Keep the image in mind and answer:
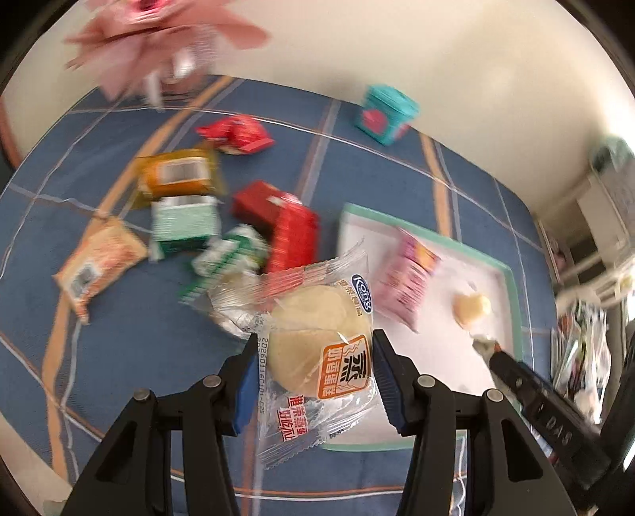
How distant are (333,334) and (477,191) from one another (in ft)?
1.618

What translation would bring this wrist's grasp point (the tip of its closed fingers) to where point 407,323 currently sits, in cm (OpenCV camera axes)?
(8.7, 1.4, 8.8)

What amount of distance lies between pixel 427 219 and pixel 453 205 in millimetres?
87

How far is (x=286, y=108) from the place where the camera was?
0.340 metres

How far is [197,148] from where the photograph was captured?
0.696ft

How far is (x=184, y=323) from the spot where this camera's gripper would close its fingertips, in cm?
12.8

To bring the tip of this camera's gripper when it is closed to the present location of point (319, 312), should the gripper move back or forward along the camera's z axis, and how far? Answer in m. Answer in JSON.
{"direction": "back", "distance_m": 0.031}

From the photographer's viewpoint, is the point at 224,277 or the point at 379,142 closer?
the point at 224,277

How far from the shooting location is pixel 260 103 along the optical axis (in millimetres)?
333

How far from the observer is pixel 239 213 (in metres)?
0.230

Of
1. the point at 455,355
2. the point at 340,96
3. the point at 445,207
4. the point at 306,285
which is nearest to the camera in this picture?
the point at 306,285

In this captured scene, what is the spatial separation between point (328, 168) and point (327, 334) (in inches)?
10.24

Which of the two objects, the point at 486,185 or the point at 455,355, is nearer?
the point at 455,355

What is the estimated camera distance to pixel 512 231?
402mm

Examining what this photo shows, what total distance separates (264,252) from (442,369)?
0.227 meters

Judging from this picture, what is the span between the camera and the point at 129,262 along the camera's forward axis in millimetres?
180

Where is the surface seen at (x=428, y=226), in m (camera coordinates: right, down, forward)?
(0.155, -0.064, 0.310)

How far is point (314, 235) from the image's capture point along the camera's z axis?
0.793 feet

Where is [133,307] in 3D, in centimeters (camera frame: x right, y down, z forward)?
(-16.8, 3.1, 17.7)

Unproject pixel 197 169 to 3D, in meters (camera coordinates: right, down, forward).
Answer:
(-0.119, -0.103, 0.207)

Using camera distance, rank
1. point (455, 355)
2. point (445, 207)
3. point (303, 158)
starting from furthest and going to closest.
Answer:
1. point (445, 207)
2. point (303, 158)
3. point (455, 355)

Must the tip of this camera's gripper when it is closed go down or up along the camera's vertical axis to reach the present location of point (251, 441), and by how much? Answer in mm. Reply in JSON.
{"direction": "down", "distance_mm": 105}

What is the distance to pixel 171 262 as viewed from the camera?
0.665 feet

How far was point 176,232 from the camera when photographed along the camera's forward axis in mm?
191

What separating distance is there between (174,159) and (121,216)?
9.0 cm

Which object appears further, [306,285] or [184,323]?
[184,323]

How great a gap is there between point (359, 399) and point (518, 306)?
32.9 centimetres
